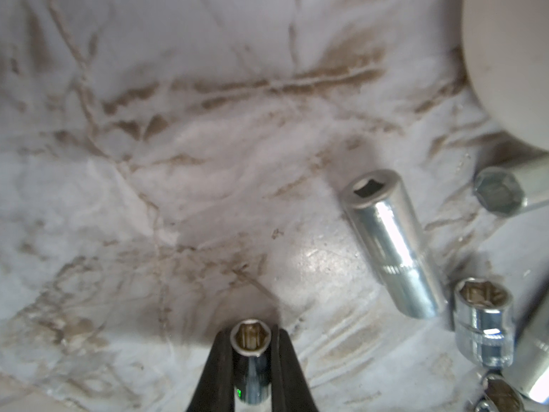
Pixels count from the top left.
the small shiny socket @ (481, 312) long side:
1.2 in
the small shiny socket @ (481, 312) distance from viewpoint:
3.2 in
